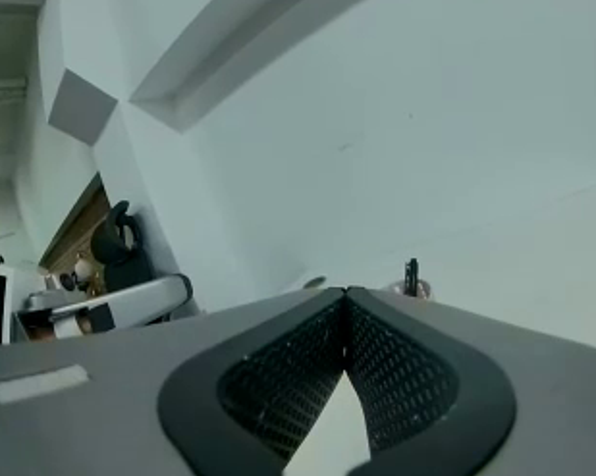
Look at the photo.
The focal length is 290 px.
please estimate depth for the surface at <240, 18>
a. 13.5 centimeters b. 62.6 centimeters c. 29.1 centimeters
b
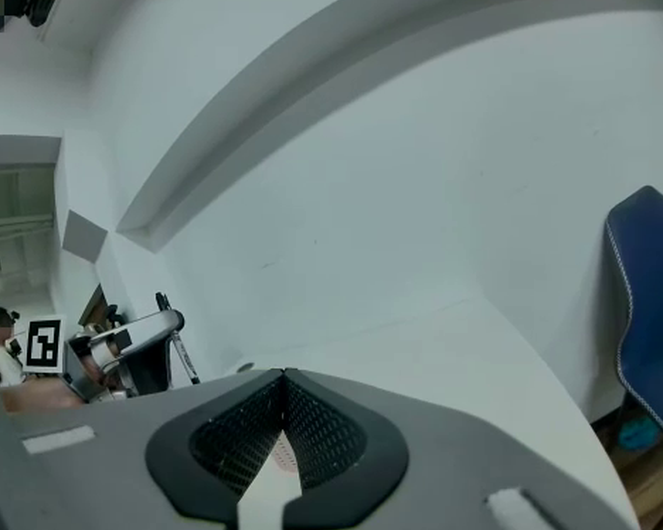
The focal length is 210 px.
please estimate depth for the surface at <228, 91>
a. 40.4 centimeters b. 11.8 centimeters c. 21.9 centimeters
a
